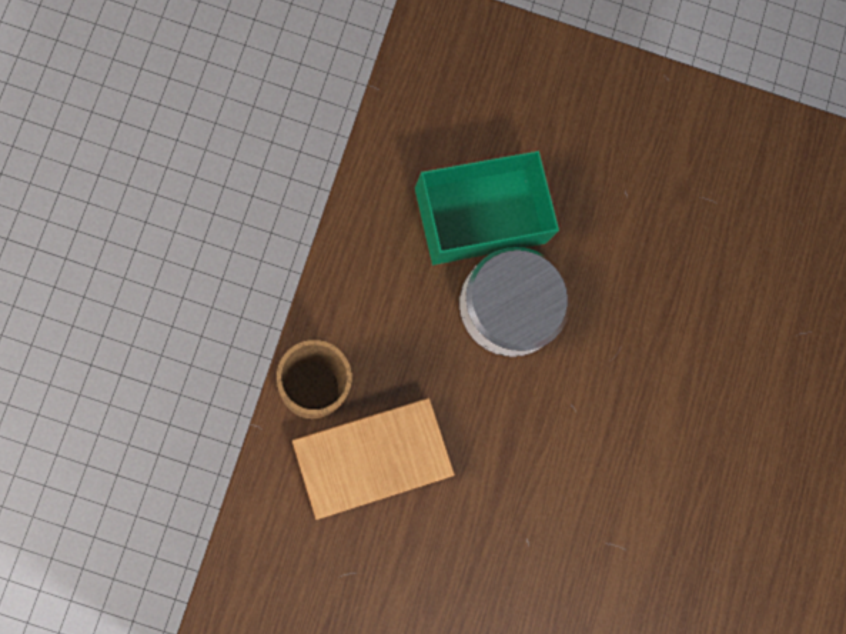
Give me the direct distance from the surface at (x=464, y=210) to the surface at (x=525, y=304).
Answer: 10.3 cm
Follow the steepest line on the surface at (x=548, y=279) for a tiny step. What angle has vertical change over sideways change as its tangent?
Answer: 0°
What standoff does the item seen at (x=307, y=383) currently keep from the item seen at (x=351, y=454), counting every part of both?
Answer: 1.0 cm
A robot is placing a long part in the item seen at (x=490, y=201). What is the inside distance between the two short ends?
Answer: 9.6 cm
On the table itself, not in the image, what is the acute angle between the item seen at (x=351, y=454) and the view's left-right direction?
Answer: 18°
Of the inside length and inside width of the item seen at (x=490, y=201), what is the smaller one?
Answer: 6.5 cm
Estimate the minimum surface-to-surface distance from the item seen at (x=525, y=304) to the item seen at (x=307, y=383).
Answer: 10.9 cm
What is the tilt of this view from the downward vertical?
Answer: 14°
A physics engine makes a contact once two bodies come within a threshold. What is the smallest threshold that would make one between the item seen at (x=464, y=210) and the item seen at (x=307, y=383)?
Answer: 11.8 cm
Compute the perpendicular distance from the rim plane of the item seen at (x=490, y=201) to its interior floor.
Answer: 3.7 cm
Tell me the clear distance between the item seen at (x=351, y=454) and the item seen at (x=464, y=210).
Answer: 11.3 cm
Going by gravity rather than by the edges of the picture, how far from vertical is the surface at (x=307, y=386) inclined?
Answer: 90°
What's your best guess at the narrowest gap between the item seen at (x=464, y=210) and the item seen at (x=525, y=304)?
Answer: 0.4 cm
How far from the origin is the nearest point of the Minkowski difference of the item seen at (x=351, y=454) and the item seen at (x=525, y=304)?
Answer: 6.4 cm
